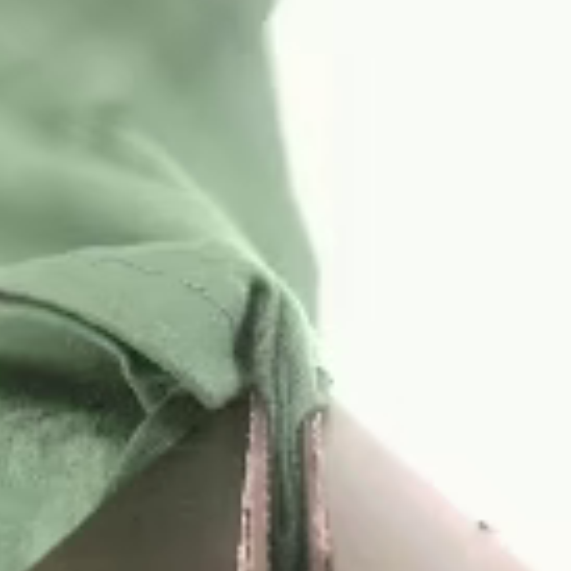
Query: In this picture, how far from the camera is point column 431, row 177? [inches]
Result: 13.8 inches or so.
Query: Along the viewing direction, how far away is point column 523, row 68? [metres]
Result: 0.350 metres or so.
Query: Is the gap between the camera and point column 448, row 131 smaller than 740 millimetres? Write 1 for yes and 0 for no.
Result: 1
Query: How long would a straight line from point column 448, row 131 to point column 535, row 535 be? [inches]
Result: Estimated: 6.4 inches.
